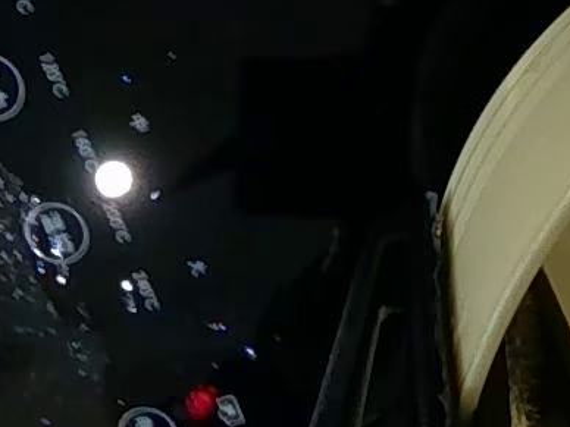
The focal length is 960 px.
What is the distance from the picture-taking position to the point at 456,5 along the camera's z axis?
0.162 meters

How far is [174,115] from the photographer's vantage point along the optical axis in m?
0.169

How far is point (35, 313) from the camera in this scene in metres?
0.182

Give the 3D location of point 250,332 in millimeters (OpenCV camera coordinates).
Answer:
(-6, 23, 181)

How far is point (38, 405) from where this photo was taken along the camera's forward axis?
0.188m

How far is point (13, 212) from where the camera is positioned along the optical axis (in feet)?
0.577

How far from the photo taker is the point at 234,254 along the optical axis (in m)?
0.177

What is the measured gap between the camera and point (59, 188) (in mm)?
174

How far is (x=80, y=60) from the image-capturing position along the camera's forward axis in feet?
0.548

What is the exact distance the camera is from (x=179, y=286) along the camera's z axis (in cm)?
17.9
